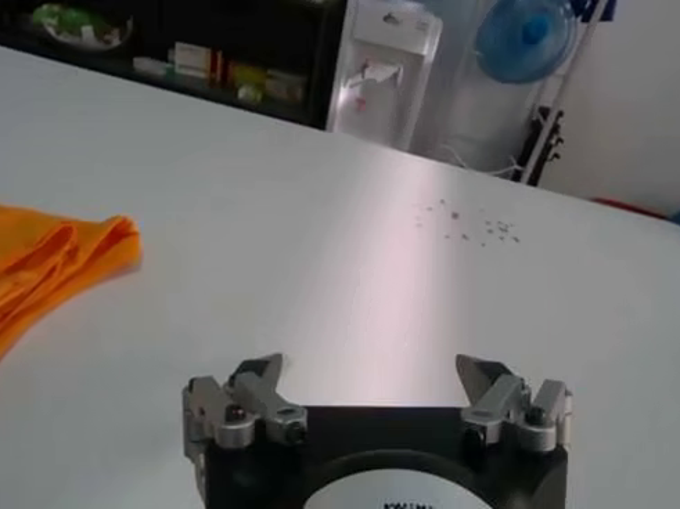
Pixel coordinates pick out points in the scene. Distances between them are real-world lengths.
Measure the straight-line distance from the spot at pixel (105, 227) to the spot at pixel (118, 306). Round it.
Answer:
It's about 0.06 m.
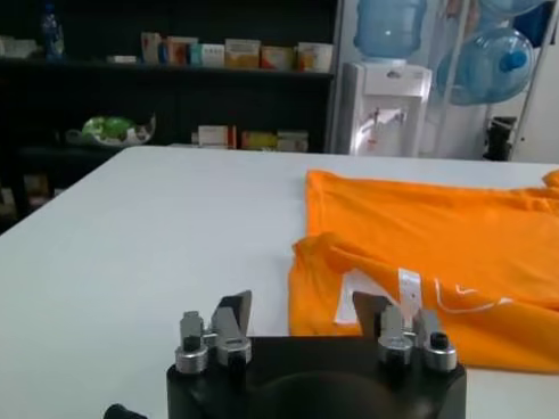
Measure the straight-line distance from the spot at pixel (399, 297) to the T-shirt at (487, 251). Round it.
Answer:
It's about 0.13 m.
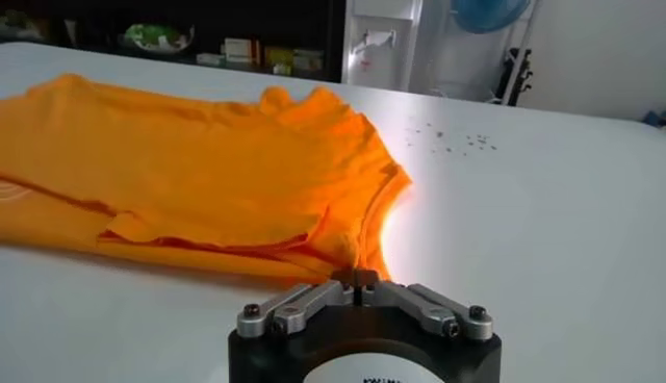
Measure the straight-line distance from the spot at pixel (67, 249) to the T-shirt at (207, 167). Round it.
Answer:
It's about 0.13 m.
